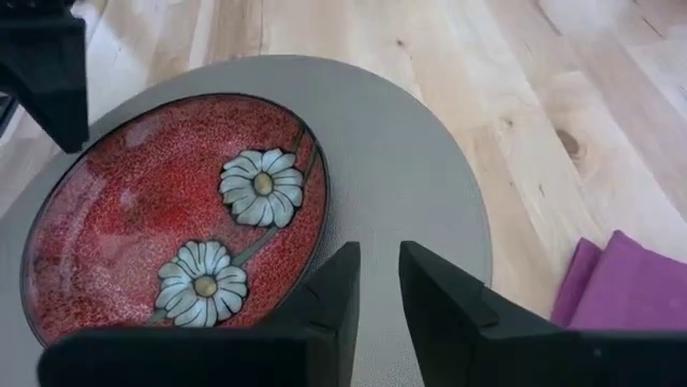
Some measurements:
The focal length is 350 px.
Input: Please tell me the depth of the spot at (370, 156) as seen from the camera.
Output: Approximately 10.6 inches.
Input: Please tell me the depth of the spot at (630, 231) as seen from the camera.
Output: Approximately 8.4 inches.
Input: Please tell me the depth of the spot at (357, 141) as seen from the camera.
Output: Approximately 11.0 inches.
